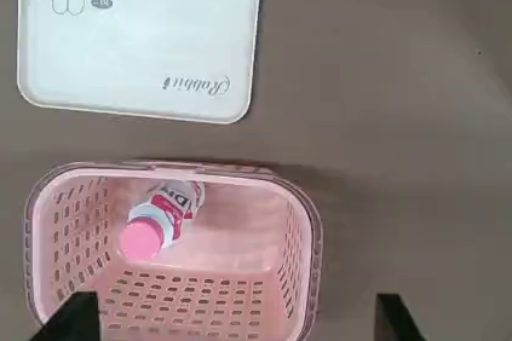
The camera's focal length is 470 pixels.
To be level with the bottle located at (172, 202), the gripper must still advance 0.339 m.
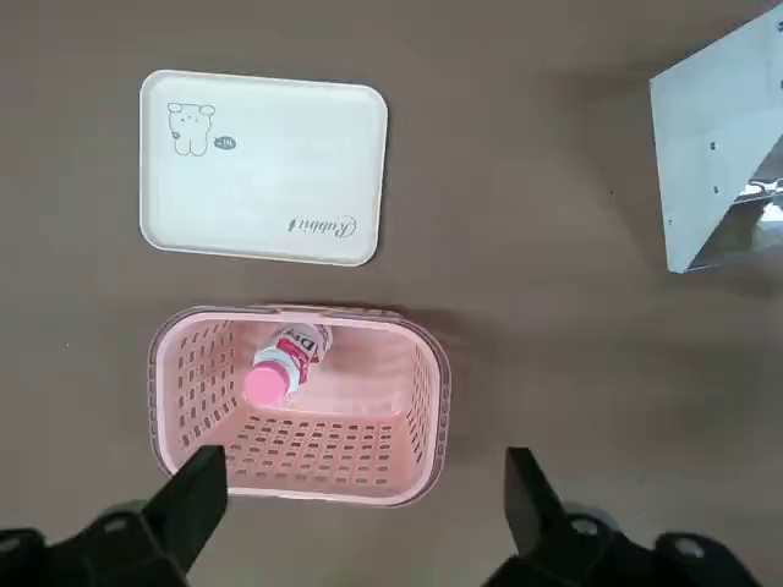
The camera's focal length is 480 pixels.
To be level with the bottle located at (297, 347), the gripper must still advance 0.333 m.
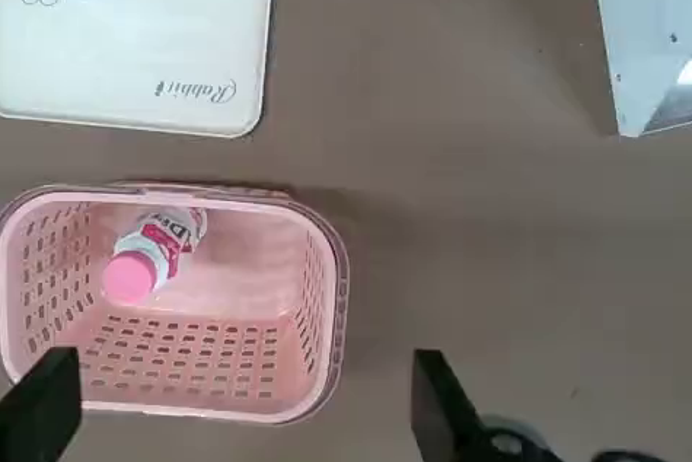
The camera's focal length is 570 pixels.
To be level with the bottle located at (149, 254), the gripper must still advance 0.289 m.
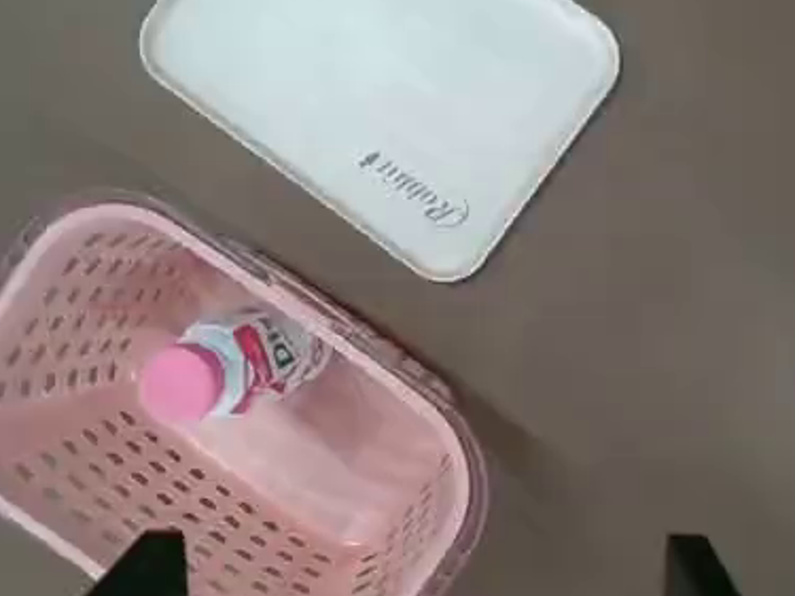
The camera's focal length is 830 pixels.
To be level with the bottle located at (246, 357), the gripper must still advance 0.294 m.
